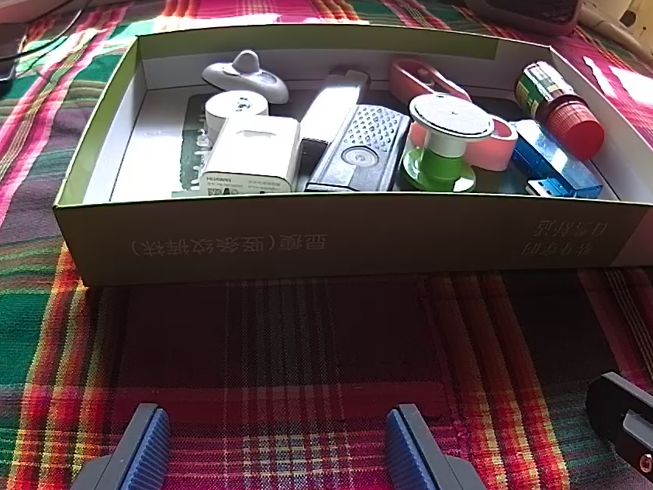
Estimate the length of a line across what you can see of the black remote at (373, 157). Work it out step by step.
Real size ≈ 2.5 cm
Endpoints: (331, 144), (398, 165)
Size in pixels = √((398 - 331)² + (165 - 144)²) = 70 px
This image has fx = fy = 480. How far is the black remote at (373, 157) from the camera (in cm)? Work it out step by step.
Distance from the camera = focal length · real size / size in pixels = 480 · 2.5 / 70 = 17.1 cm
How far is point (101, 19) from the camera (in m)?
0.354
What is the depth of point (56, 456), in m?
0.120
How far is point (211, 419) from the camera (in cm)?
12.9
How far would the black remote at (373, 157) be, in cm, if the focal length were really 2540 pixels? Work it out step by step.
Distance from the camera = focal length · real size / size in pixels = 2540 · 2.5 / 70 = 90.7 cm
